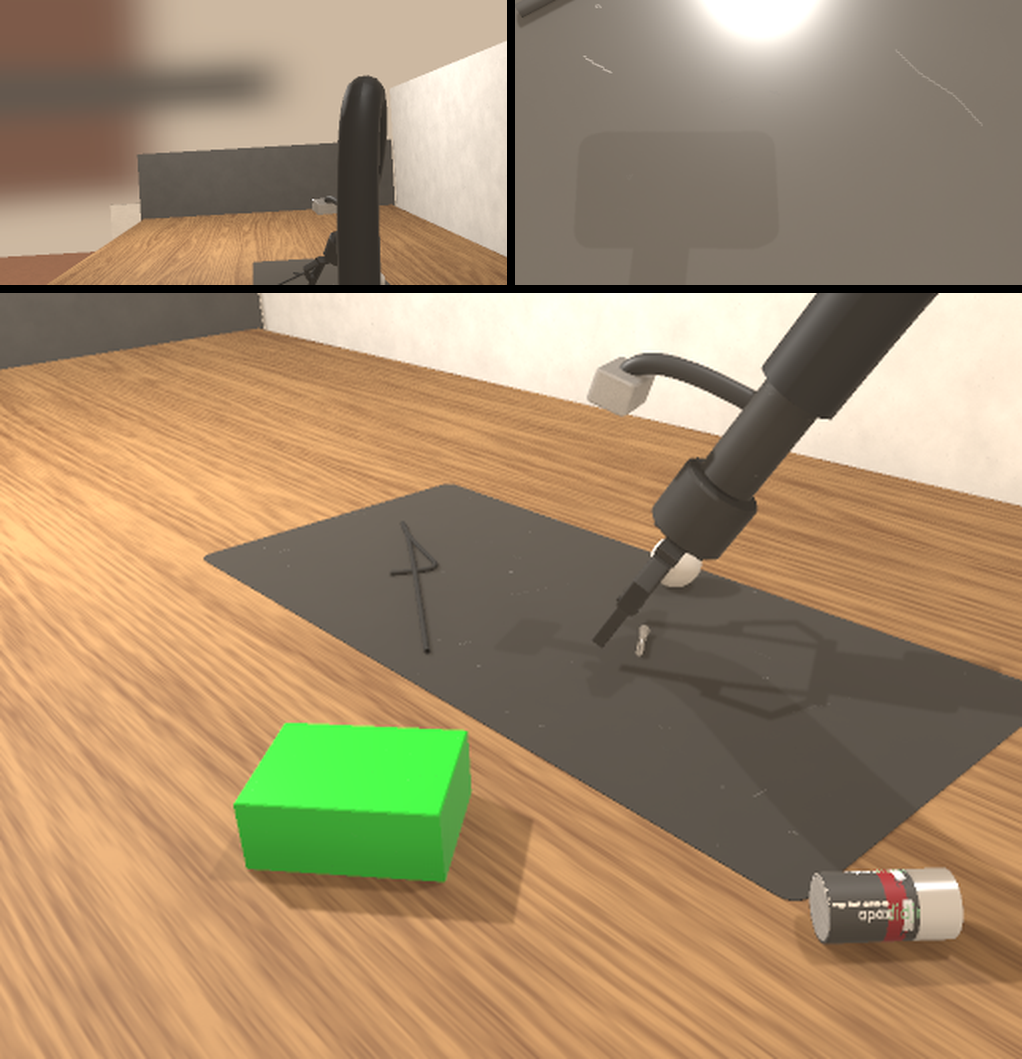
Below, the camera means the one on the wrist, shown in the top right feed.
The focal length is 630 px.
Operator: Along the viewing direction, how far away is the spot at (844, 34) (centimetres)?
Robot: 20.0 cm.
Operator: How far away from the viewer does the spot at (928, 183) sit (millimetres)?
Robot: 180 mm.
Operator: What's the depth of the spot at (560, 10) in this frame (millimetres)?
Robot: 206 mm.
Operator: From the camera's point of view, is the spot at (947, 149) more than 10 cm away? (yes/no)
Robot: Yes.
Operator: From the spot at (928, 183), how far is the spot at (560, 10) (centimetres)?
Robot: 12.9 cm.
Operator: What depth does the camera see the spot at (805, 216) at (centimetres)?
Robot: 17.8 cm.
